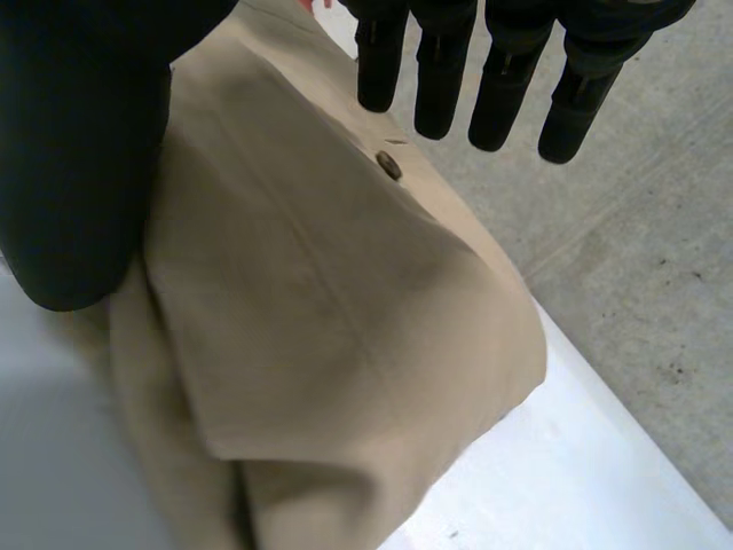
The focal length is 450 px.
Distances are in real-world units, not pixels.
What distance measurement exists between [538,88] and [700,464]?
55.1 centimetres

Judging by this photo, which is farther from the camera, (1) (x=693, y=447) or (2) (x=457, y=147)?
(2) (x=457, y=147)

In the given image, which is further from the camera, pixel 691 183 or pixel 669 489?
pixel 691 183

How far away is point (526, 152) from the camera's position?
0.69 metres

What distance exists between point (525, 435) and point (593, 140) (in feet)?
1.75

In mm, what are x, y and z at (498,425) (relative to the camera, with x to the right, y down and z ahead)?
(71, 80, 233)

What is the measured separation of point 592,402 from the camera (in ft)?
1.42

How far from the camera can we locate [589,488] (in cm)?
26.3

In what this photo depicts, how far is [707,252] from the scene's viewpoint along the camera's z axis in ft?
1.78

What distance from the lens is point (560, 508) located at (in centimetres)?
21.8

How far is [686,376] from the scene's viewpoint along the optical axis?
53.6cm

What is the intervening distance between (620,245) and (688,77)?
233 mm

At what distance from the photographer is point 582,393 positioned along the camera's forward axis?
0.43 meters

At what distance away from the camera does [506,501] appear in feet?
0.62

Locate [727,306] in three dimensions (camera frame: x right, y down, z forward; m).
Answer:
(0.428, 0.041, 0.523)

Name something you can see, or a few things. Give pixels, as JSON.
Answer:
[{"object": "tan cloth", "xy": [345, 322]}, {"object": "button", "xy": [389, 166]}]

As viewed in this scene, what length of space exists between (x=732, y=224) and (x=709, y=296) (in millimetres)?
90

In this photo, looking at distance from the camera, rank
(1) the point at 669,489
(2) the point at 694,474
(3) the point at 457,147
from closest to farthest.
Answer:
1. (1) the point at 669,489
2. (2) the point at 694,474
3. (3) the point at 457,147
